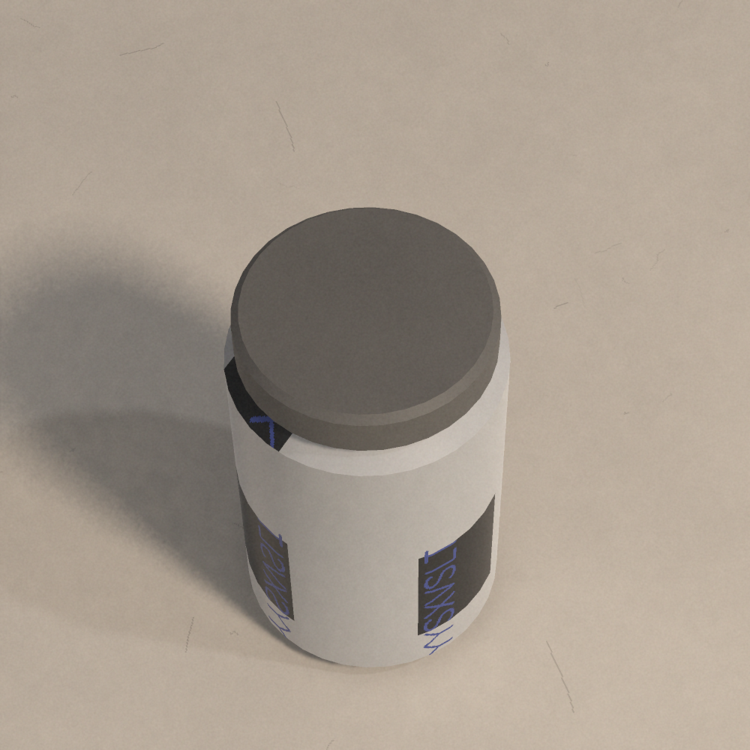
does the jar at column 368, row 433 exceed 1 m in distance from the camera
No.
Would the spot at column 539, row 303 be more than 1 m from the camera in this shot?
No.
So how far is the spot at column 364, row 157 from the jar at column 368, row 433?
0.229 m.
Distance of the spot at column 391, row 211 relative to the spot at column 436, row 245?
0.016 m.
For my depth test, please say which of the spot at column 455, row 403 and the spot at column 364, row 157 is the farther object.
The spot at column 364, row 157.
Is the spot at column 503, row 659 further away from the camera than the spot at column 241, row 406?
Yes.
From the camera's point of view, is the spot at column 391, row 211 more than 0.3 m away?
Yes.
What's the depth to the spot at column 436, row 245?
0.547 m.
